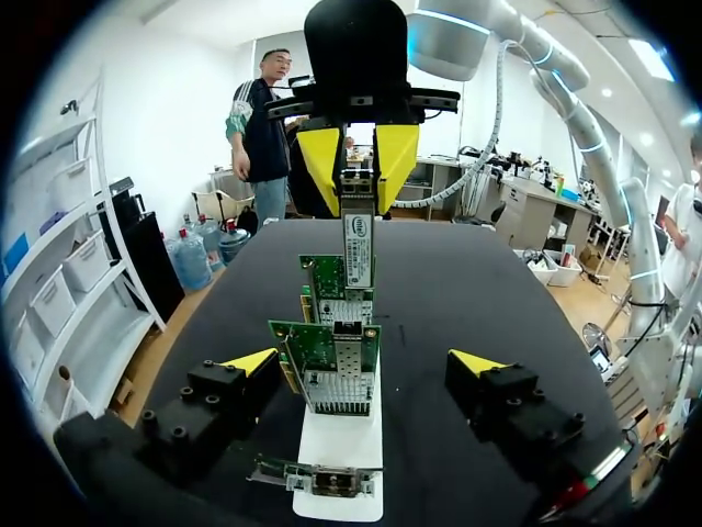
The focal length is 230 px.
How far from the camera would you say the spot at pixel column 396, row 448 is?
Around 17.6 cm.
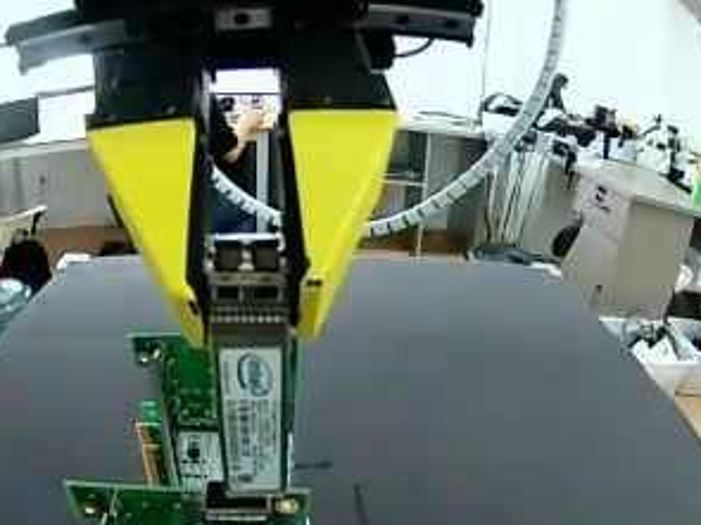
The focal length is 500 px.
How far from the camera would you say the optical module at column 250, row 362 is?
Around 10.0 cm.
